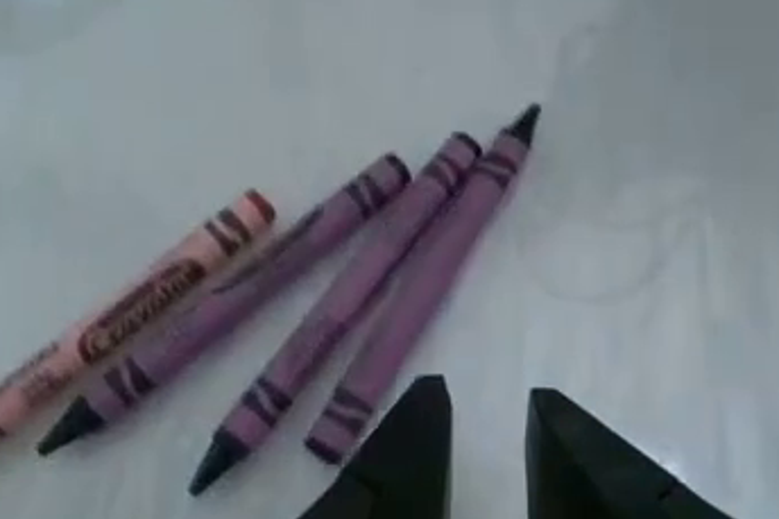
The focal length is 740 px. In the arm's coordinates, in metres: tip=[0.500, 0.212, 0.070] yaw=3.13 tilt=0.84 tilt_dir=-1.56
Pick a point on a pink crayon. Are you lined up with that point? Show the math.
Pink crayon: at (229, 232)
Going straight down, the gripper lands at: (472, 505)
Error right in the picture ≈ -0.056 m
Error up in the picture ≈ 0.057 m
Picture right, in the arm's axes = (cos(yaw), sin(yaw)) = (cos(3.13), sin(3.13)) = (-1.000, 0.012)
Picture up, in the arm's axes = (-sin(yaw), cos(yaw)) = (-0.012, -1.000)
Move = error right · picture right + error up · picture up = -0.056 · (-1.000, 0.012) + 0.057 · (-0.012, -1.000) = (0.055, -0.058) m
New position = tip + move = (0.500, 0.212) + (0.055, -0.058) = (0.555, 0.154) m
Distance to move = √(0.055² + (-0.058)²) = 0.080 m
Lined up (within 0.02 m)? 0.080 ≥ 0.02, so no
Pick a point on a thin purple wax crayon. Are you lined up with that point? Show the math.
Thin purple wax crayon: at (426, 279)
Going straight down, the gripper lands at: (472, 505)
Error right in the picture ≈ -0.010 m
Error up in the picture ≈ 0.046 m
Picture right, in the arm's axes = (cos(yaw), sin(yaw)) = (cos(3.13), sin(3.13)) = (-1.000, 0.012)
Picture up, in the arm's axes = (-sin(yaw), cos(yaw)) = (-0.012, -1.000)
Move = error right · picture right + error up · picture up = -0.010 · (-1.000, 0.012) + 0.046 · (-0.012, -1.000) = (0.009, -0.046) m
New position = tip + move = (0.500, 0.212) + (0.009, -0.046) = (0.509, 0.166) m
Distance to move = √(0.009² + (-0.046)²) = 0.047 m
Lined up (within 0.02 m)? 0.047 ≥ 0.02, so no
